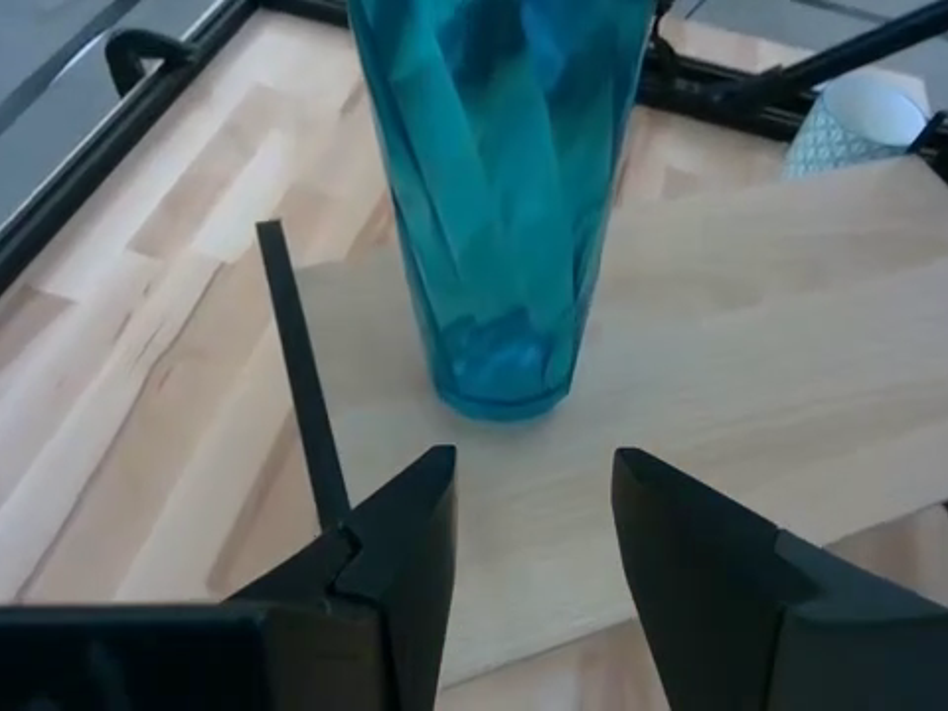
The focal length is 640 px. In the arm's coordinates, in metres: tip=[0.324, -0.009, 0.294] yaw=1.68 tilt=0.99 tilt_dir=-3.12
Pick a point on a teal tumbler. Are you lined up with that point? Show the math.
Teal tumbler: pixel (498, 76)
Where the gripper would land, going straight down: (454, 656)
Error right in the picture: about -0.008 m (as if seen from straight overhead; perspective puts the point's pixel right of the landing spot)
Error up in the picture: about 0.100 m
Picture right, in the arm's axes = (cos(yaw), sin(yaw)) = (cos(1.68), sin(1.68)) = (-0.109, 0.994)
Picture up, in the arm's axes = (-sin(yaw), cos(yaw)) = (-0.994, -0.109)
Move = error right * picture right + error up * picture up = -0.008 * (-0.109, 0.994) + 0.100 * (-0.994, -0.109) = (-0.099, -0.019) m
New position = tip + move = (0.324, -0.009) + (-0.099, -0.019) = (0.225, -0.028) m
Length of the move = sqrt((-0.099)^2 + (-0.019)^2) = 0.101 m
Lined up (within 0.02 m)? 0.101 >= 0.02, so no
